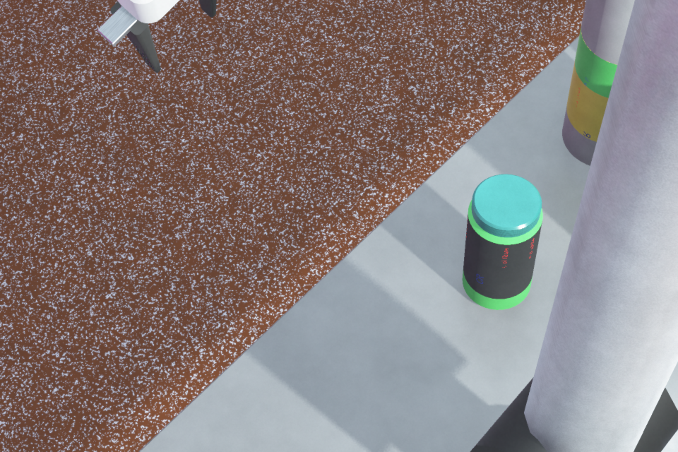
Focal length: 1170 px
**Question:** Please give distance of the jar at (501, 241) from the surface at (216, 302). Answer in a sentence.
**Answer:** Measured in 3D, the distance from the jar at (501, 241) to the surface at (216, 302) is 1.27 meters.

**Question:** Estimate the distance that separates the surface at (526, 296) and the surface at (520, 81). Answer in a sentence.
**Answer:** The estimated distance from the surface at (520, 81) to the surface at (526, 296) is 1.45 meters.

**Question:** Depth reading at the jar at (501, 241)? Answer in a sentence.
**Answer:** The jar at (501, 241) appears at a camera distance of 1.01 meters.

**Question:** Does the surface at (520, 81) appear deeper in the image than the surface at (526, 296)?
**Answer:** Yep

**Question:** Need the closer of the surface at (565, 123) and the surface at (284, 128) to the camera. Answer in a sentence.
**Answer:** For the surface at (565, 123) versus the surface at (284, 128), closer to the camera is the surface at (565, 123).

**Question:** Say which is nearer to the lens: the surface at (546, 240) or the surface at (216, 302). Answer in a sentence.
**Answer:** Weighing the surface at (546, 240) against the surface at (216, 302) for camera distance, the nearer is the surface at (546, 240).

